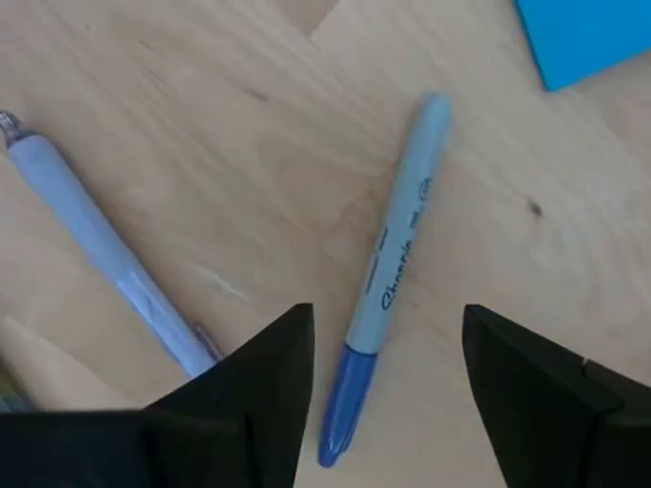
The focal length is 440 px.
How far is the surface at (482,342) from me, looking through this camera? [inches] 3.6 in
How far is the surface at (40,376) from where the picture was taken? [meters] 0.169 m
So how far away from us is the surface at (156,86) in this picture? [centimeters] 14.1 cm
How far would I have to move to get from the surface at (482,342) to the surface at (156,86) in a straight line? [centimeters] 12.2 cm
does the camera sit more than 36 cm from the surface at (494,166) no
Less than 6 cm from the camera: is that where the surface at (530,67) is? no
